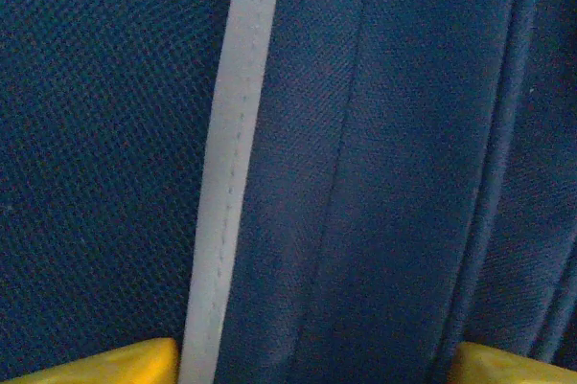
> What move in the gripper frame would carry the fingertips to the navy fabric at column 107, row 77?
5.0cm to the left, then 6.4cm up, then 2.8cm forward.
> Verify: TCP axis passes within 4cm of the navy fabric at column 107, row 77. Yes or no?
No.
